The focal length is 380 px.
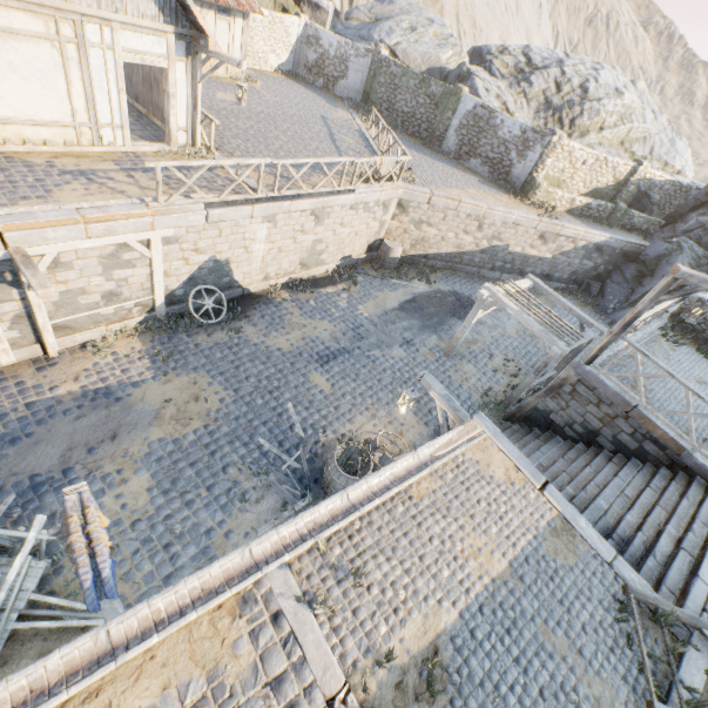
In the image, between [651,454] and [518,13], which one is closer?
[651,454]

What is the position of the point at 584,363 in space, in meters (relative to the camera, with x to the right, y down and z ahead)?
(6.09, 0.26, 10.05)

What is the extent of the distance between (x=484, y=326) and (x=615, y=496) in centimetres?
905

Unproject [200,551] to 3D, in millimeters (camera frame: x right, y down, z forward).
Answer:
(-3016, 3867, 7255)

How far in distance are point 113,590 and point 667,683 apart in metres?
7.06

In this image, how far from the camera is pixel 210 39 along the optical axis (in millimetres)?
9976

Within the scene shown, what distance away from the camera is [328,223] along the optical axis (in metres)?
14.0

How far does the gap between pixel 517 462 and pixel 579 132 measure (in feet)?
86.9

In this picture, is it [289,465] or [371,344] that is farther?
[371,344]

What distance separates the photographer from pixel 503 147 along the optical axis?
2063 cm

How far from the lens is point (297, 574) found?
14.8 feet

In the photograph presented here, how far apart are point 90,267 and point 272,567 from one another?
8.25 meters

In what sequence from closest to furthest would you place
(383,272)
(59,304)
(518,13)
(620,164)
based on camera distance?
(59,304) → (383,272) → (620,164) → (518,13)

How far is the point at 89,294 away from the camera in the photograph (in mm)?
9216

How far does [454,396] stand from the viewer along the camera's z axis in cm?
1268

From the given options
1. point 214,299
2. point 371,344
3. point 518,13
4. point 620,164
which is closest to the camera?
point 214,299

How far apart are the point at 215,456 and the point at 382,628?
566 cm

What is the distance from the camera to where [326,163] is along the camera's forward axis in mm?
15415

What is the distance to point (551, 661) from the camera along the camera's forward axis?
186 inches

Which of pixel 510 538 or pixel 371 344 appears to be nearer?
pixel 510 538

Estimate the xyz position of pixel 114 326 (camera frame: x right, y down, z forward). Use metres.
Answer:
(-6.55, -0.73, 10.18)

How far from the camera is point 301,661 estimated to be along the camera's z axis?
13.0 feet

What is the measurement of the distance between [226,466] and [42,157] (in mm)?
9041
